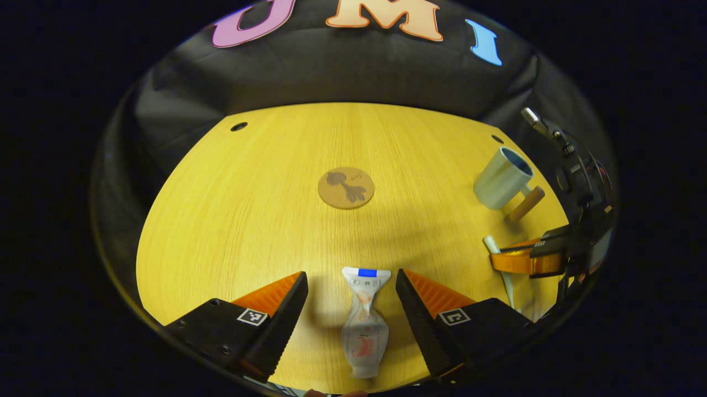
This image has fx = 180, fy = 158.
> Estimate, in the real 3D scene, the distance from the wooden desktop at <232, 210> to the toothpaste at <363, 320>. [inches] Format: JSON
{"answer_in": 9.6}
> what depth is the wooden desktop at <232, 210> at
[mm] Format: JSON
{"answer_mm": 225}
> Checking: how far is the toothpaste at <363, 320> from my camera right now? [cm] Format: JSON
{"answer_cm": 13.4}
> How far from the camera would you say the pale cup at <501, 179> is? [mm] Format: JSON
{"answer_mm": 211}
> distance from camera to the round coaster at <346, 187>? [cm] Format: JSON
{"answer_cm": 26.4}
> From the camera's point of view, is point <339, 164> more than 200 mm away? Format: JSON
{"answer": true}
